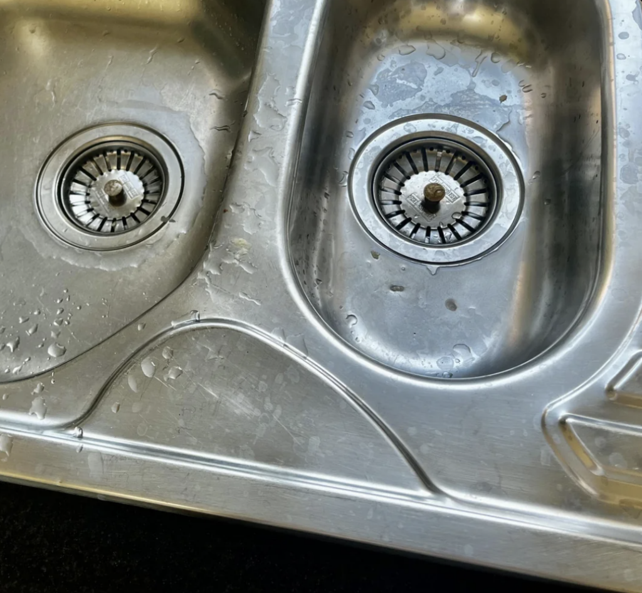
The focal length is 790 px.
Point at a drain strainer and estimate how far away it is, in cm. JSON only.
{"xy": [436, 190], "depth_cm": 49.9}
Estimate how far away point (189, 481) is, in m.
0.391
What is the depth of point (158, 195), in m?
0.537
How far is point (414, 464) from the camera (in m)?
0.393
